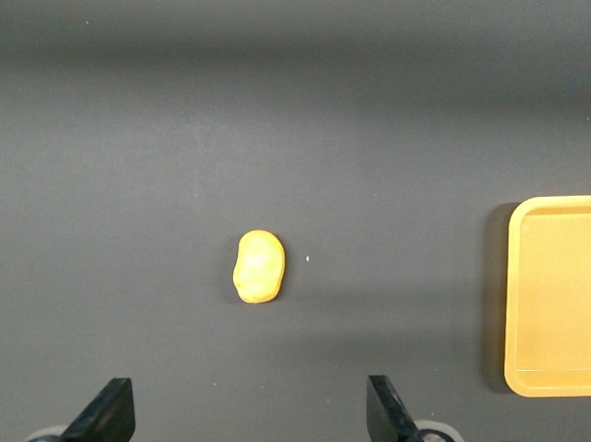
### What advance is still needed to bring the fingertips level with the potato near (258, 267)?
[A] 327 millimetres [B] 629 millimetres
A

